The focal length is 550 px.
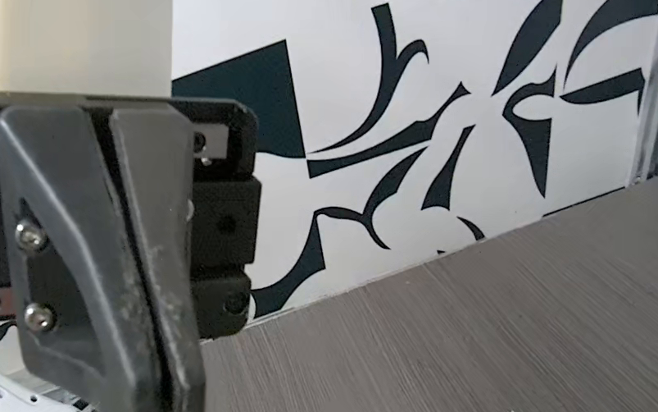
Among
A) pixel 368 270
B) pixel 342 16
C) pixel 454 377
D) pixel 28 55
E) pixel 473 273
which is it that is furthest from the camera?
pixel 368 270

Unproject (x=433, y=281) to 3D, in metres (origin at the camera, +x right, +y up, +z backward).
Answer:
(0.126, -0.095, -0.722)

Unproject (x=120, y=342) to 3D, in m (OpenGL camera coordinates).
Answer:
(-0.036, -0.022, -0.088)

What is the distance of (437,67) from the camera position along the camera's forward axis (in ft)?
2.39

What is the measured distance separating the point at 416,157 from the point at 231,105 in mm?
615

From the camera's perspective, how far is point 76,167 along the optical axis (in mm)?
114

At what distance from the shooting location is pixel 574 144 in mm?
846

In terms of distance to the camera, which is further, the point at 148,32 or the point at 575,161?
the point at 575,161

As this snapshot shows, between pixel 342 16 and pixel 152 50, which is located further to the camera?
pixel 342 16

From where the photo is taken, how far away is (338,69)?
27.03 inches

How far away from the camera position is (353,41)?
2.231 ft

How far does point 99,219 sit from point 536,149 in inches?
31.23

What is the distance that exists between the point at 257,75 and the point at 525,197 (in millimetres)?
432

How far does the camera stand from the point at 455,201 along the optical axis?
2.702 ft

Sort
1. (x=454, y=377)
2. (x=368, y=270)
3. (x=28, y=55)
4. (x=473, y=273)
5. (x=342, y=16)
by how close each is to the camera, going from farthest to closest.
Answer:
(x=368, y=270) → (x=473, y=273) → (x=342, y=16) → (x=454, y=377) → (x=28, y=55)

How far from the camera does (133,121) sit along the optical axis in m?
0.13

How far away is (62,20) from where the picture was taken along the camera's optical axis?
0.14 m

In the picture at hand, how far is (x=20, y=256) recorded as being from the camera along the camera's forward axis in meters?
0.12

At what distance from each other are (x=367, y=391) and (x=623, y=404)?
233 millimetres

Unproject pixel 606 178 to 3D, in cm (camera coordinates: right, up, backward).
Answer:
(38.9, 2.6, -89.1)

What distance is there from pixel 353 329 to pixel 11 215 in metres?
0.57

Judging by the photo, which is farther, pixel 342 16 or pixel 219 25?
pixel 342 16

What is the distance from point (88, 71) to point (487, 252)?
2.189 ft
